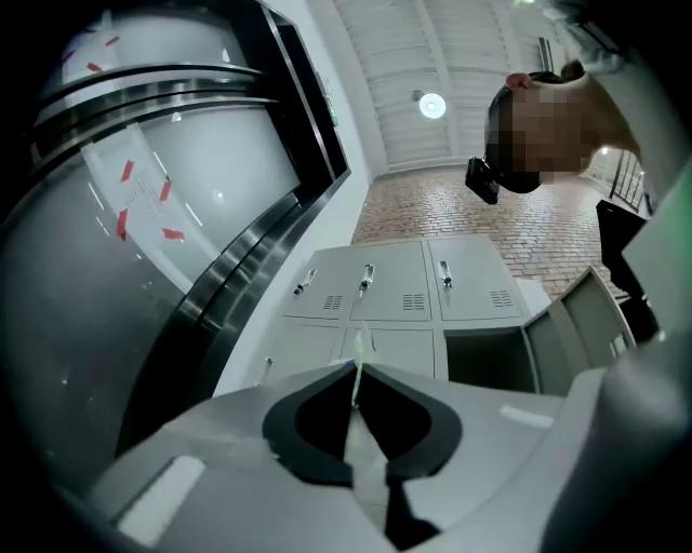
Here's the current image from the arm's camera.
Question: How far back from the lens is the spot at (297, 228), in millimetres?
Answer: about 818 mm

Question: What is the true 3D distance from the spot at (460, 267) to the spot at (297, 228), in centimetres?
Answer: about 77.0 cm

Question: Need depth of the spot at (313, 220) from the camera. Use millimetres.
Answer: about 945 mm

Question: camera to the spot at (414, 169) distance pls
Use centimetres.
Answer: about 284.5 cm

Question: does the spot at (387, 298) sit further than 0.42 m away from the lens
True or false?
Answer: true

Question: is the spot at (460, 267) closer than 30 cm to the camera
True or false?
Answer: false

